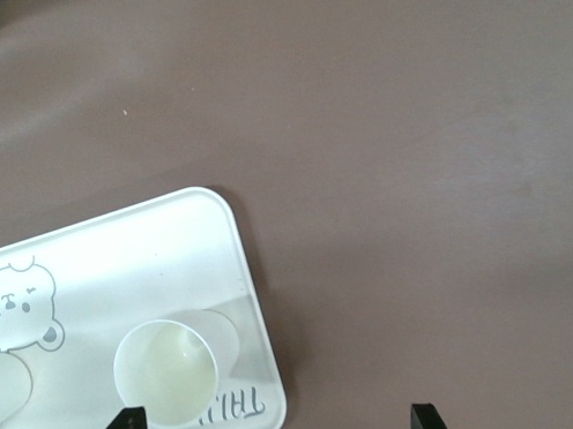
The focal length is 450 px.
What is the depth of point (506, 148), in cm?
34.0
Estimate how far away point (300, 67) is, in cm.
36.0
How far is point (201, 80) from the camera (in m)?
0.373
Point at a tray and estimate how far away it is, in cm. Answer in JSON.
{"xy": [163, 257], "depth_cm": 38.5}
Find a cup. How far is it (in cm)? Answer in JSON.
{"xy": [171, 363], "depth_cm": 38.6}
